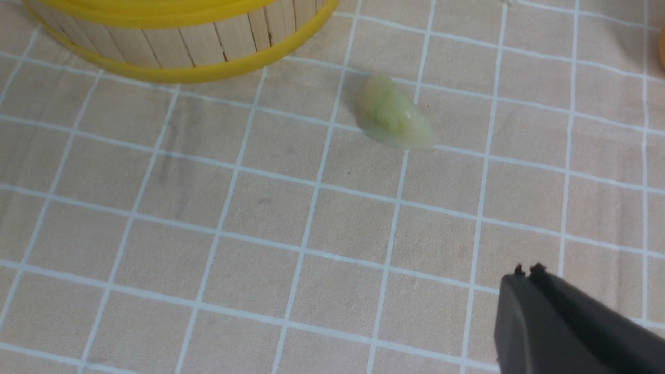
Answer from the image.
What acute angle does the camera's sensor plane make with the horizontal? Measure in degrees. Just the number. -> 19
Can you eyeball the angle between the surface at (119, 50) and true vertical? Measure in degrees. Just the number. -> 1
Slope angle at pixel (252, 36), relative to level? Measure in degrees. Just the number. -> 88
